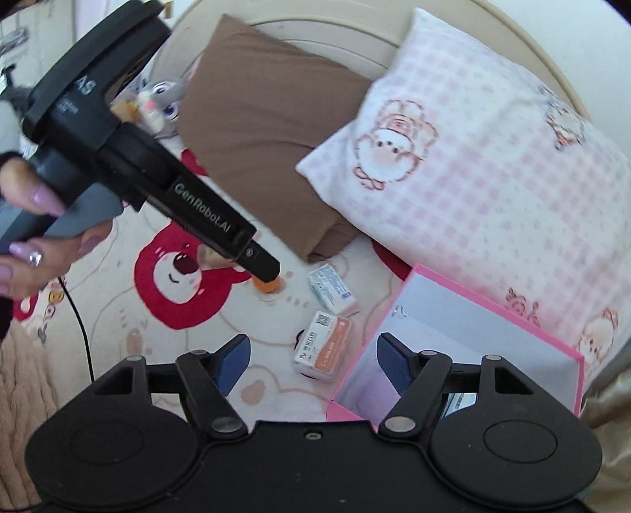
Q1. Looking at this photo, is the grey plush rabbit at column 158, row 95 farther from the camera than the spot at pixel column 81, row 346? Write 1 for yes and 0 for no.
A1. 1

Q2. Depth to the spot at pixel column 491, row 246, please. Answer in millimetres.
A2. 370 millimetres

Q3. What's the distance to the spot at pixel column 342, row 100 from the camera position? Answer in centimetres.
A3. 45.6 centimetres

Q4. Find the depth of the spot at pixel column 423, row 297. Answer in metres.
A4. 0.380 metres

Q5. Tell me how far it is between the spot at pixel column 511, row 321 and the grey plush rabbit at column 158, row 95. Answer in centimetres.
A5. 96.4 centimetres

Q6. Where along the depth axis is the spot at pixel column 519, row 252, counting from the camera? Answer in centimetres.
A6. 35.3 centimetres

